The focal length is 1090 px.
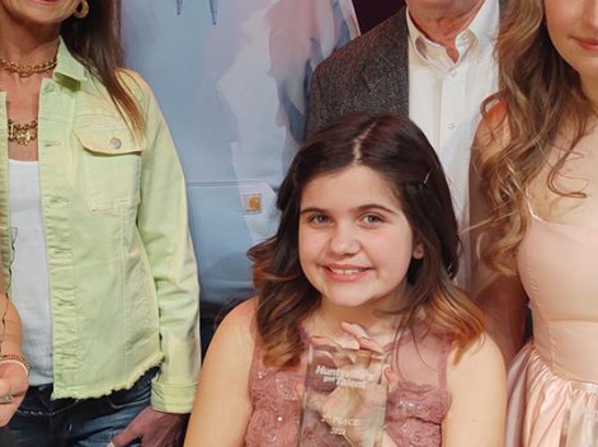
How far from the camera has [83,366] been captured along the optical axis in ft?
6.69

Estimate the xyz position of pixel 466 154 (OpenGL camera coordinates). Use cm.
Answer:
(36, 15, -230)

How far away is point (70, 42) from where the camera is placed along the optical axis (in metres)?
2.13

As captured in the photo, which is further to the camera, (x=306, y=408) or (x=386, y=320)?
(x=386, y=320)

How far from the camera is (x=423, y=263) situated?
1.82 m

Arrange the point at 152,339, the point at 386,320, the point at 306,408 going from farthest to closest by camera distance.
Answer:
the point at 152,339, the point at 386,320, the point at 306,408

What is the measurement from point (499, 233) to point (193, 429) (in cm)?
60

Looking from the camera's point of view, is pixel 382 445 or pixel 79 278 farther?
pixel 79 278

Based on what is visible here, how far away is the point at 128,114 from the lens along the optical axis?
2.07m

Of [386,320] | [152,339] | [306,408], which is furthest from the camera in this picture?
[152,339]

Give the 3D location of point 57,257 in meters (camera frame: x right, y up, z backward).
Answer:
(-0.43, -0.06, -2.01)

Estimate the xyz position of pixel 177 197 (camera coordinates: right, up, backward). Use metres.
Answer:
(-0.24, 0.05, -2.17)

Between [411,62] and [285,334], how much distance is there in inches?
31.8

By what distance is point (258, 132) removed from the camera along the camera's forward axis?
2461mm

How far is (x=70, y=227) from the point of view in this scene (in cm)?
201

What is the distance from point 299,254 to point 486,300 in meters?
0.38

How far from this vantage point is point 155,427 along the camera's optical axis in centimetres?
215

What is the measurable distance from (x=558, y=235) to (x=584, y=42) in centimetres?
30

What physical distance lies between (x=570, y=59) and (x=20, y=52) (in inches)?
40.7

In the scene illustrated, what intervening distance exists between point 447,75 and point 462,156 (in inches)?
7.0

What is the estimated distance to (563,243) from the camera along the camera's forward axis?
169 cm

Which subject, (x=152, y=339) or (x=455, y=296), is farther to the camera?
(x=152, y=339)

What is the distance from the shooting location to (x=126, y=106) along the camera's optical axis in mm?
2075
